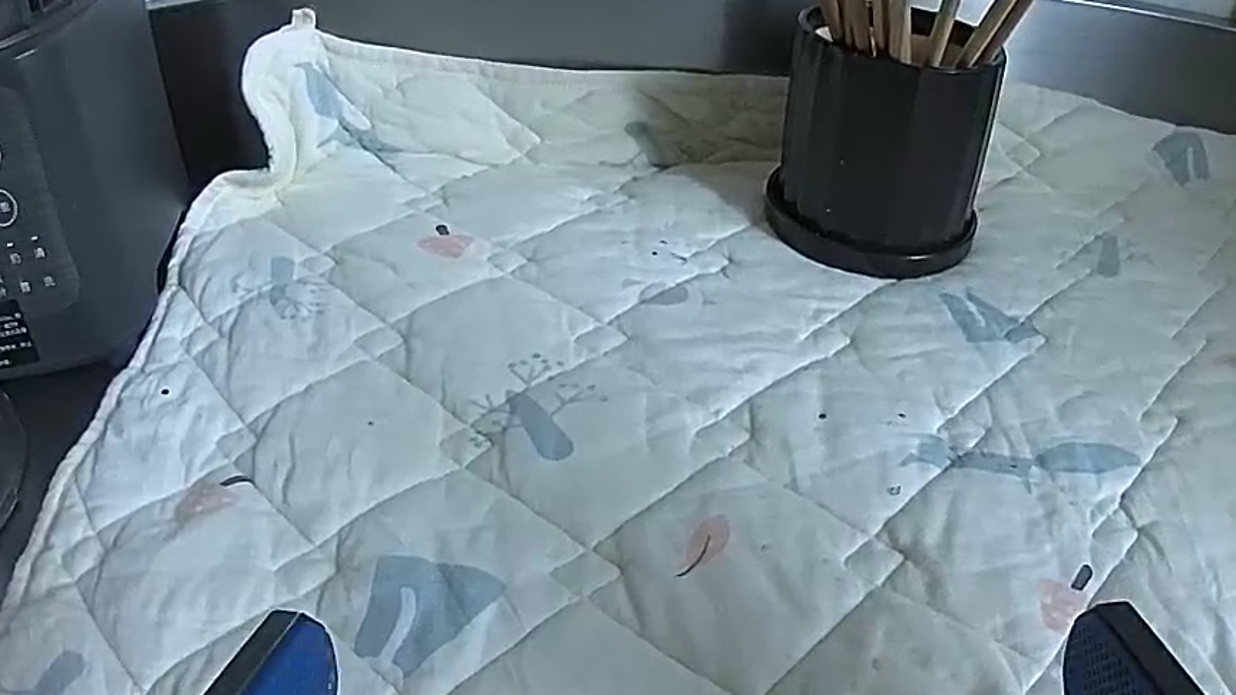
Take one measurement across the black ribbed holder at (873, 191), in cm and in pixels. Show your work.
Physical size ≈ 9.9 cm
Opposite edges: (785, 132), (981, 168)
Size in pixels = sqrt((981 - 785)^2 + (168 - 132)^2) = 199 px
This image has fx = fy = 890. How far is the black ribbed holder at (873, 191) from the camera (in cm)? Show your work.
Depth = focal length * physical size / size in pixels = 890 * 9.9 / 199 = 44.3 cm
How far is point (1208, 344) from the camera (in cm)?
40.4
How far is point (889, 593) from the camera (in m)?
0.28
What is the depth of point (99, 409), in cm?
32.2
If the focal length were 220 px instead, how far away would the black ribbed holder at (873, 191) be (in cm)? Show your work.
Depth = focal length * physical size / size in pixels = 220 * 9.9 / 199 = 10.9 cm
